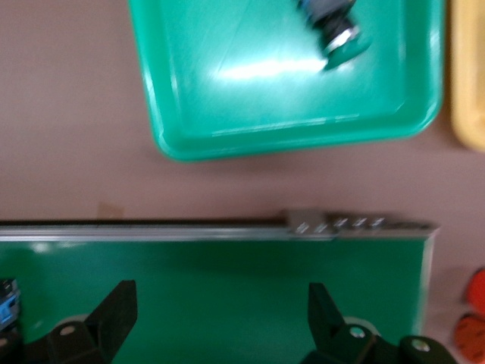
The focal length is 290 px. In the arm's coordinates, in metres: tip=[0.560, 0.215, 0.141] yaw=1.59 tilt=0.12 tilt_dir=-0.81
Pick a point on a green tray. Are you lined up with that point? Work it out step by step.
Green tray: pixel (236, 83)
Where the gripper would land: (239, 235)
Offset right in the picture ≈ -0.006 m
Offset up in the picture ≈ 0.128 m
Picture right, in the arm's axes = (cos(yaw), sin(yaw)) = (cos(1.59), sin(1.59)) = (-0.019, 1.000)
Picture up, in the arm's axes = (-sin(yaw), cos(yaw)) = (-1.000, -0.019)
Move = offset right × picture right + offset up × picture up = -0.006 × (-0.019, 1.000) + 0.128 × (-1.000, -0.019) = (-0.128, -0.008) m
New position = tip + move = (0.560, 0.215) + (-0.128, -0.008) = (0.432, 0.207) m
Length of the move = √((-0.128)² + (-0.008)²) = 0.128 m
Lined up (within 0.02 m)? 0.128 ≥ 0.02, so no
